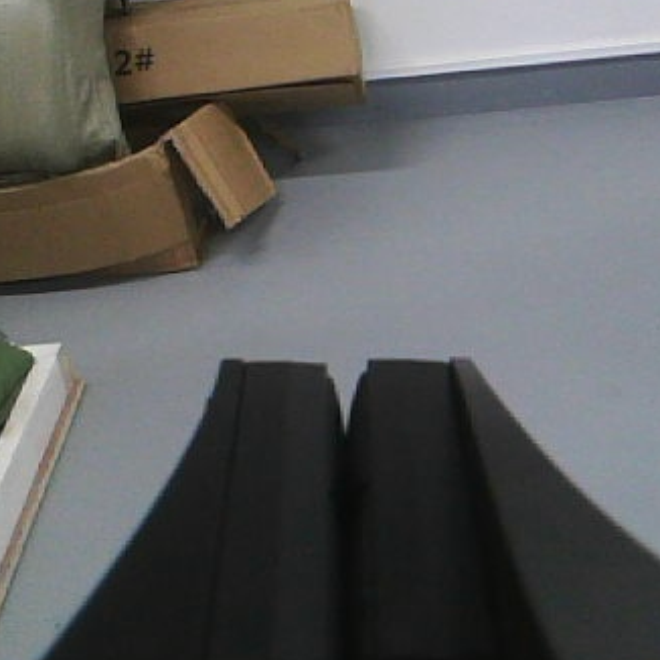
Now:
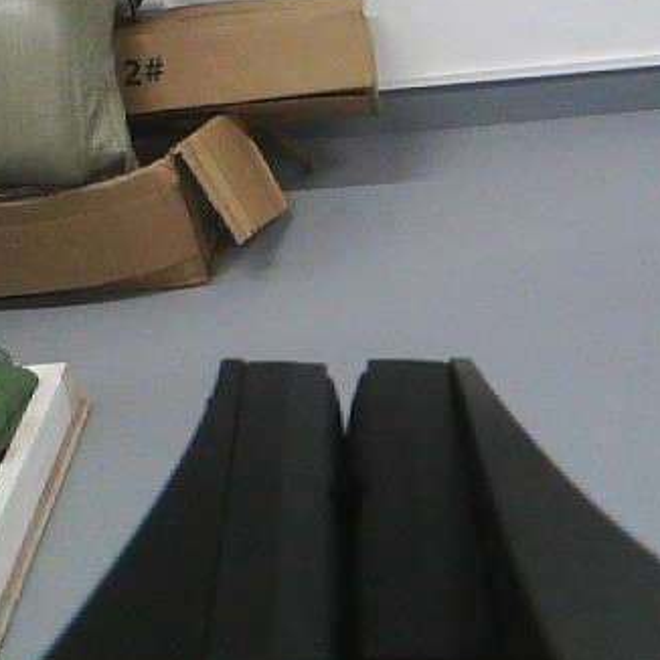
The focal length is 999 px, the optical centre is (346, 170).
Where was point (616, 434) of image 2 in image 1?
[594, 405]
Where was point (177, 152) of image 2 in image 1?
[167, 140]
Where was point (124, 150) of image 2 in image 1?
[116, 138]
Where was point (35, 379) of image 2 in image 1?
[31, 359]
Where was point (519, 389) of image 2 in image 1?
[501, 364]
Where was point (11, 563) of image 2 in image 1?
[9, 533]
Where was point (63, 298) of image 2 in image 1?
[57, 284]
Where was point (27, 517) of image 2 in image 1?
[25, 490]
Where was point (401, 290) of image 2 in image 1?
[388, 272]
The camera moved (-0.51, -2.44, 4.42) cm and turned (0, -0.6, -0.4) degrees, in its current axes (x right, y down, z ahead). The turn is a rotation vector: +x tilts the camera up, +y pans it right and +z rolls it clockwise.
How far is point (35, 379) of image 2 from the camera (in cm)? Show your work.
In image 1: (31, 359)
Lens distortion: small
Without the rotation = (31, 359) rotated by (0, 0.6, 0.4) degrees = (41, 356)
Shift in y = 356 - 379 = -23 px
Pixels from centre = 356 - 170 = 186 px
Depth = (focal length * move down - pixels from centre * move ahead) / shift = (999 * (-2.44) - 186 * 4.42) / (-23) = (-2437.56 - 822.12) / (-23) = -3259.68 / (-23) = 141.7 cm
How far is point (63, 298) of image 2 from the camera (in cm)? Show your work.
In image 1: (57, 284)
Lens distortion: small
Without the rotation = (57, 284) rotated by (0, 0.6, 0.4) degrees = (68, 282)
Shift in y = 282 - 298 = -16 px
Pixels from centre = 282 - 170 = 112 px
Depth = (focal length * move down - pixels from centre * move ahead) / shift = (999 * (-2.44) - 112 * 4.42) / (-16) = (-2437.56 - 495.04) / (-16) = -2932.6 / (-16) = 183.3 cm
